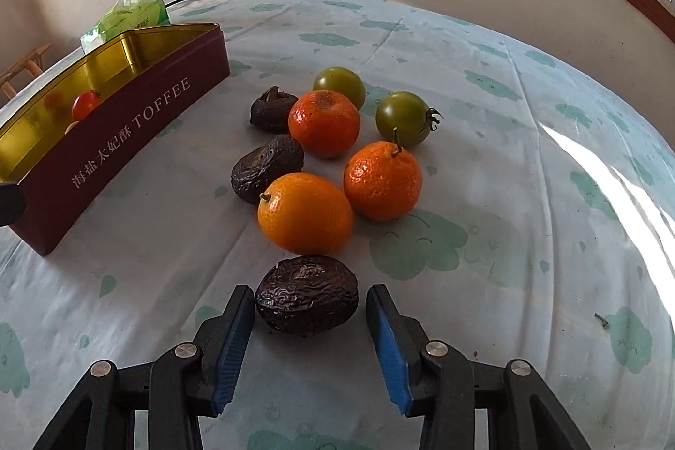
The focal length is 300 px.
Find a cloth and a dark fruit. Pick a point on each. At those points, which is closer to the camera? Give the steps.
Cloth: pixel (546, 243), depth ~ 13.7 cm
Dark fruit: pixel (307, 295), depth ~ 10.0 cm
Comparison: 10.0 < 13.7
Answer: dark fruit
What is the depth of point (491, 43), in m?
0.328
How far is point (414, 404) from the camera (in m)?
0.062
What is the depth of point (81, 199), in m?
0.157
